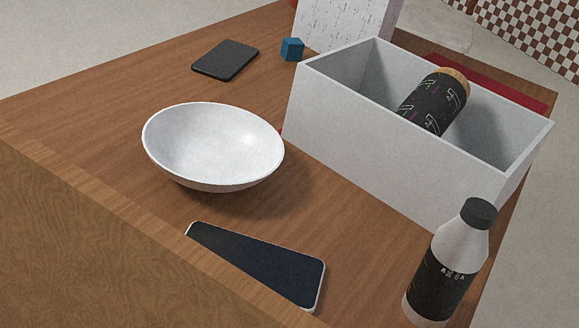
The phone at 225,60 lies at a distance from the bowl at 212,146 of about 25.6 centimetres.
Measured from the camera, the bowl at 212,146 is 70.1 centimetres away.
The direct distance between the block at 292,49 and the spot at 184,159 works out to 38.1 centimetres.
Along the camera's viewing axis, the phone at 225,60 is 90.3 centimetres out.
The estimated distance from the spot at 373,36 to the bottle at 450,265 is 45.5 centimetres.
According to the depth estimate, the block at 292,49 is 95.6 centimetres from the camera.
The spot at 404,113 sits 65.5 centimetres from the camera.
